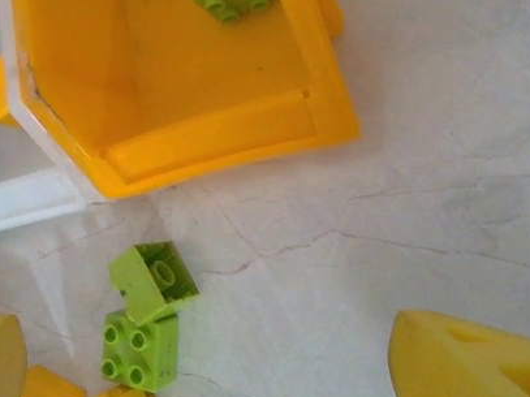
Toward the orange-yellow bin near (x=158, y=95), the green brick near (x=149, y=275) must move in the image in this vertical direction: up.
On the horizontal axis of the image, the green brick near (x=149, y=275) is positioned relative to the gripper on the left.
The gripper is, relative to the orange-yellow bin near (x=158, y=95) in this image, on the right.
